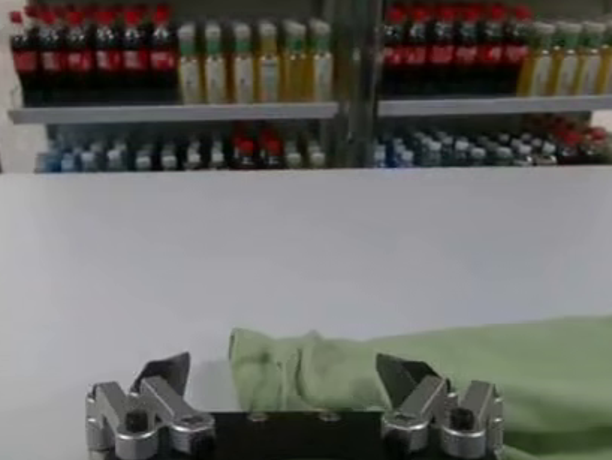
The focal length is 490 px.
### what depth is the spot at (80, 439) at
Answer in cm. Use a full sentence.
From the viewpoint of this photo, the spot at (80, 439) is 23.8 centimetres away.

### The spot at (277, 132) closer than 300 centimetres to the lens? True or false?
true

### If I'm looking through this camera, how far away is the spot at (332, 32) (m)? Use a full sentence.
In camera coordinates, the spot at (332, 32) has a depth of 1.353 metres.

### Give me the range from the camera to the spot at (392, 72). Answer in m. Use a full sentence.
The spot at (392, 72) appears at a camera distance of 1.395 metres.

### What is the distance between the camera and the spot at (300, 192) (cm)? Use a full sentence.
Seen from the camera, the spot at (300, 192) lies at a depth of 55.8 centimetres.

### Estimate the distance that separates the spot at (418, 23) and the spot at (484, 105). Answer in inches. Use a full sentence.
The estimated distance from the spot at (484, 105) to the spot at (418, 23) is 11.5 inches.

